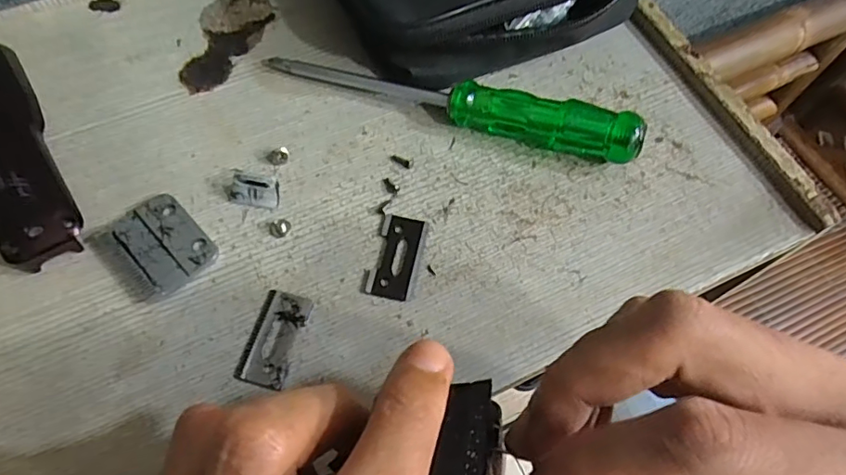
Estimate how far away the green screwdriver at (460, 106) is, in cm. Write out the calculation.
Edges: (266, 60), (643, 143)
Real span across the line of sight ~ 19.3 cm
Span in the image = sqrt((643 - 266)**2 + (143 - 60)**2) = 386 px
Focal length ~ 550 px
Distance = focal length * real span / span in the image = 550 * 19.3 / 386 = 27.5 cm
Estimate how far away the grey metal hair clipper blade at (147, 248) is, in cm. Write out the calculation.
Edges: (114, 272), (190, 215)
Real span across the line of sight ~ 4.3 cm
Span in the image = sqrt((190 - 114)**2 + (272 - 215)**2) = 95 px
Distance = focal length * real span / span in the image = 550 * 4.3 / 95 = 24.9 cm
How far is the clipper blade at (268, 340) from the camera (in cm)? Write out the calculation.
Edges: (291, 293), (256, 385)
Real span across the line of sight ~ 4.2 cm
Span in the image = sqrt((291 - 256)**2 + (385 - 293)**2) = 98 px
Distance = focal length * real span / span in the image = 550 * 4.2 / 98 = 23.6 cm
